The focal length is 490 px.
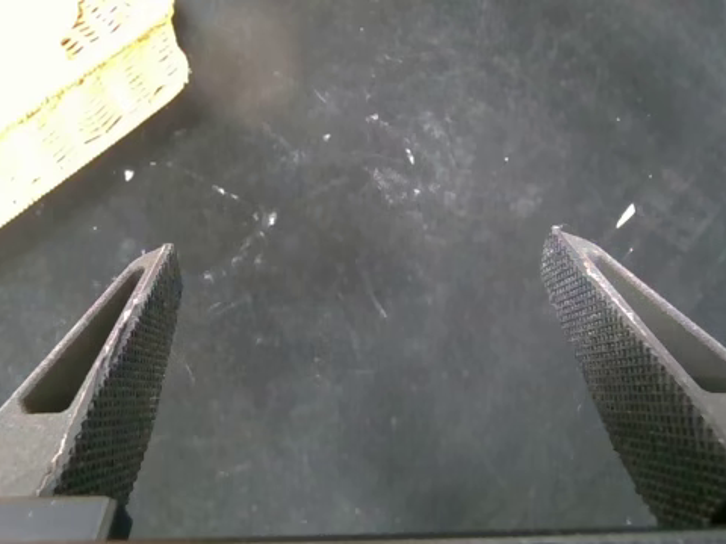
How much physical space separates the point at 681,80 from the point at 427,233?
241 mm

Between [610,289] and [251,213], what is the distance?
229 mm

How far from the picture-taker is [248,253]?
0.286 metres

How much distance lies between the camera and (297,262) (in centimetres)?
28.9

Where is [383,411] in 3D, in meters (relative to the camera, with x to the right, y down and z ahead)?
(0.011, 0.077, 0.271)

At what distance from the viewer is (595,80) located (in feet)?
1.215

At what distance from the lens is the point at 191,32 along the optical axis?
0.326 meters

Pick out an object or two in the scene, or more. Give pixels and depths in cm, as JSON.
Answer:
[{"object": "dark table", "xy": [422, 182], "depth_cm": 32.1}]

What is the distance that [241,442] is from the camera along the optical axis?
25.3 centimetres

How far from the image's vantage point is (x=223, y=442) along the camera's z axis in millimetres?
252

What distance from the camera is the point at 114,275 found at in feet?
0.877

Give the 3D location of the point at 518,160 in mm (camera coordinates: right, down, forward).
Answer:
(104, -75, 338)

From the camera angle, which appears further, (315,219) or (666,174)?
(666,174)

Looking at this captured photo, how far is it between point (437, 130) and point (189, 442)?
24.8cm

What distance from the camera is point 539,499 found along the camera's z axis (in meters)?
0.271

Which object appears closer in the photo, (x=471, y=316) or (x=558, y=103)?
(x=471, y=316)

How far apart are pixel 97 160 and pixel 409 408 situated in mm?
237

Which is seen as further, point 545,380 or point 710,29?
point 710,29
